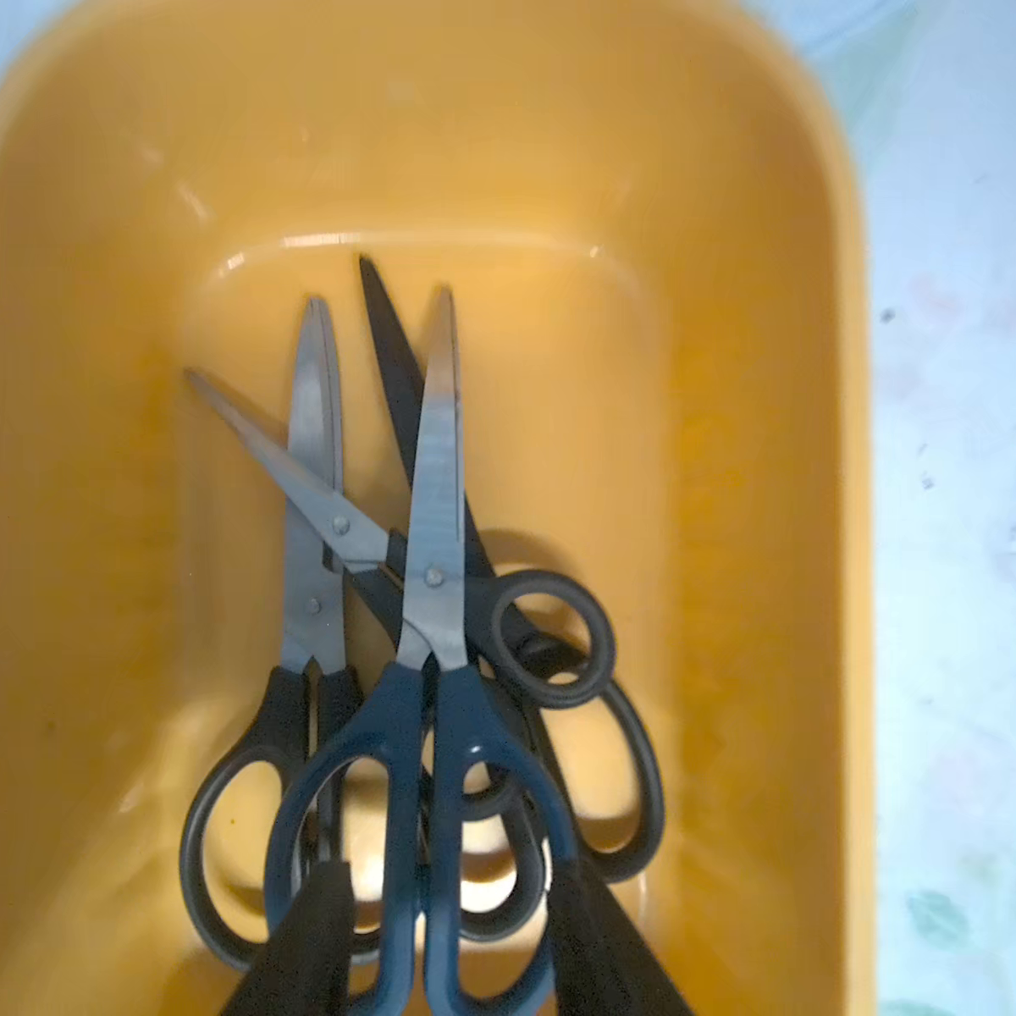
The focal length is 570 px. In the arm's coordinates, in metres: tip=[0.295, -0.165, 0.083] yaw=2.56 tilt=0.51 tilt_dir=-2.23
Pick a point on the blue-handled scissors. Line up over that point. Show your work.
Blue-handled scissors: pixel (380, 735)
Going straight down, the gripper lands at: (448, 818)
Gap right in the image ~ -0.014 m
Gap up in the image ~ 0.014 m
Image right, in the arm's axes = (cos(yaw), sin(yaw)) = (cos(2.56), sin(2.56)) = (-0.836, 0.549)
Image up, in the arm's axes = (-sin(yaw), cos(yaw)) = (-0.549, -0.836)
Move = gap right * image right + gap up * image up = -0.014 * (-0.836, 0.549) + 0.014 * (-0.549, -0.836) = (0.004, -0.019) m
Goal = tip + move = (0.295, -0.165) + (0.004, -0.019) = (0.299, -0.184) m
Distance to move = sqrt(0.004**2 + (-0.019)**2) = 0.019 m
Lined up already (within 0.02 m)? 0.019 < 0.02, so yes
